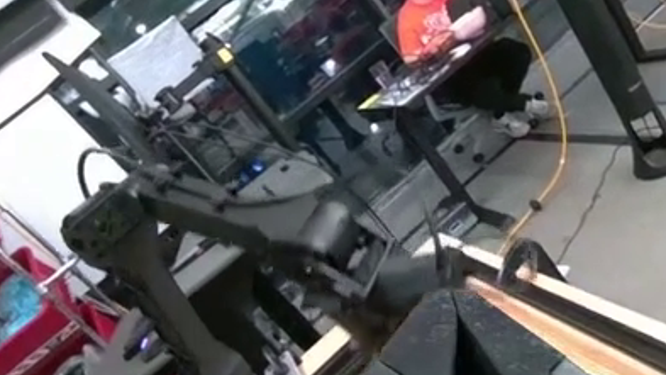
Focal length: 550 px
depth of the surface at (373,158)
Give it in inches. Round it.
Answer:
Roughly 150 in
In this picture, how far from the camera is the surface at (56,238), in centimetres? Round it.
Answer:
Roughly 292 cm
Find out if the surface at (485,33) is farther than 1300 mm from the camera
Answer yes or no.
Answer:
Yes
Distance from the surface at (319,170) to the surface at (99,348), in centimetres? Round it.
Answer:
Roughly 158 cm
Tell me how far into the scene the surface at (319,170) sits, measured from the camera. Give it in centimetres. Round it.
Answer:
Roughly 131 cm
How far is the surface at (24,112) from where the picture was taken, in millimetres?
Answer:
Roughly 2968 mm
